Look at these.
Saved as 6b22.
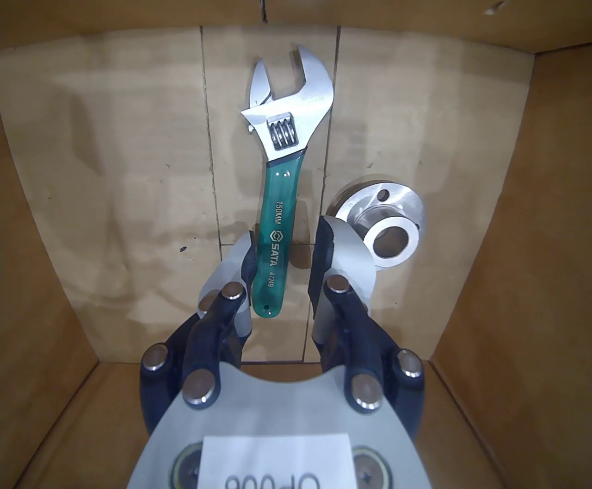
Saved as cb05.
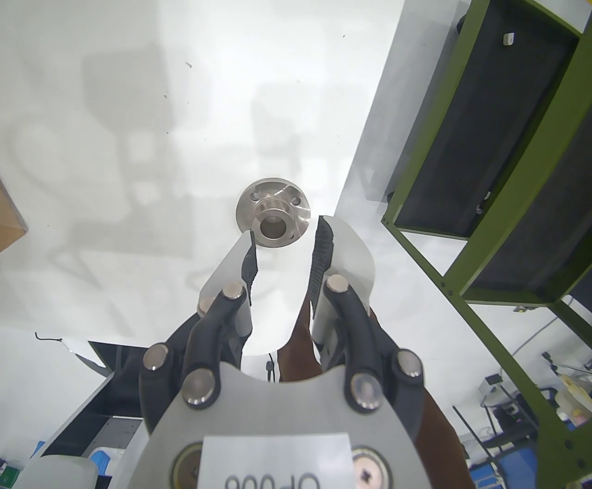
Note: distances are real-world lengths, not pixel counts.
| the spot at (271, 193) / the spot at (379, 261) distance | 93.7 cm |
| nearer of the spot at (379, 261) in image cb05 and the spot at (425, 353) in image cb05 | the spot at (379, 261) in image cb05 |
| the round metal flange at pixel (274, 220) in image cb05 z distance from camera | 15.0 cm |
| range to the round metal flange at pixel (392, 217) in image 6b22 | 11.4 cm |
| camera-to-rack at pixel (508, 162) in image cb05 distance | 64.6 cm |
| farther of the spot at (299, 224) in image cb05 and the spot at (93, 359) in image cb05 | the spot at (93, 359) in image cb05 |
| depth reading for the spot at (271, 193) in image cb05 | 15.3 cm |
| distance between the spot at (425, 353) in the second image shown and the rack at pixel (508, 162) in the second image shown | 129.8 cm |
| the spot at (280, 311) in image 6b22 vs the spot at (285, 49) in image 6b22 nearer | the spot at (285, 49) in image 6b22 |
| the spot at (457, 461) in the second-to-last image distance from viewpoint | 11.4 cm |
